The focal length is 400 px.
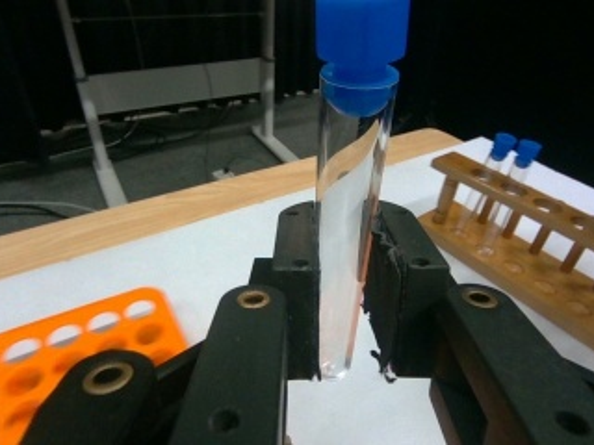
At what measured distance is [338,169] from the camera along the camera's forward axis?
0.072 m

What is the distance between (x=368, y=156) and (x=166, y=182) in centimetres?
168.3

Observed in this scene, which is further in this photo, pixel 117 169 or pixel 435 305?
pixel 117 169

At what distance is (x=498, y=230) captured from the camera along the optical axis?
0.409 metres

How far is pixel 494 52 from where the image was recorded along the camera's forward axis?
4.040ft

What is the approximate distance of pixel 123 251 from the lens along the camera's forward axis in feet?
1.250

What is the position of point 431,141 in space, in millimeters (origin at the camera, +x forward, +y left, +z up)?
(652, -219, 132)

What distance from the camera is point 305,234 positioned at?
0.091 metres

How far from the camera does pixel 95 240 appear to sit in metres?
0.423

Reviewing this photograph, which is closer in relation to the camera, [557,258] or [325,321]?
[325,321]

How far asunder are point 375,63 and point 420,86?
5.098 ft

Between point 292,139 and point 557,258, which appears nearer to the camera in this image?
point 557,258

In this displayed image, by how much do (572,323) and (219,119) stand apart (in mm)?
2074

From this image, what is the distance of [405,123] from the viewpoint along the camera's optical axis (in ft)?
5.174

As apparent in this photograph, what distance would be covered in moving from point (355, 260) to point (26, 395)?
220mm

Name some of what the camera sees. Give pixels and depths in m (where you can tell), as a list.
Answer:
- clear test tube [348, 230]
- blue cap [361, 45]: 0.057 m

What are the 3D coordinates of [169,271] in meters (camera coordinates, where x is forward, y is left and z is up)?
(0.362, 0.113, -0.044)

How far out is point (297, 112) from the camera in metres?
2.314
